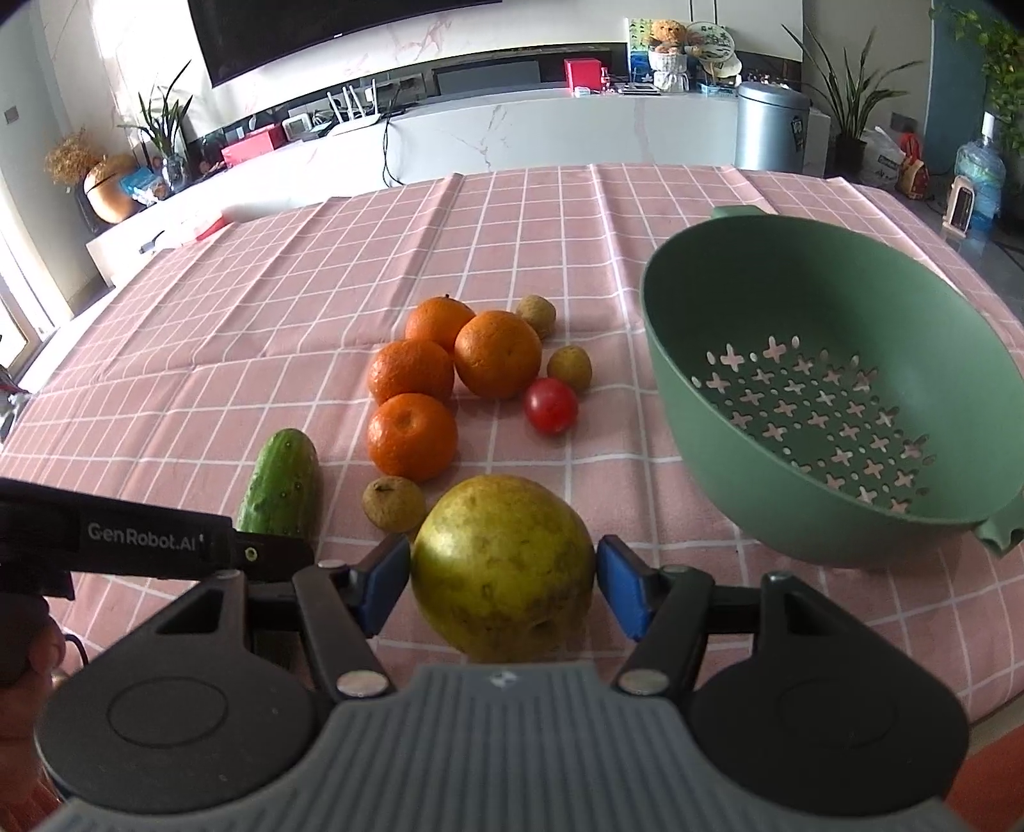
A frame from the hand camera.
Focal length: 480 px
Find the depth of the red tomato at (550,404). 23.2 cm.
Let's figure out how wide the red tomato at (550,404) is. 2.7 cm.
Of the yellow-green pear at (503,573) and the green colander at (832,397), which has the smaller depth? The yellow-green pear.
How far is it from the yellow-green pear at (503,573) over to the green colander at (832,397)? 23.3 cm.
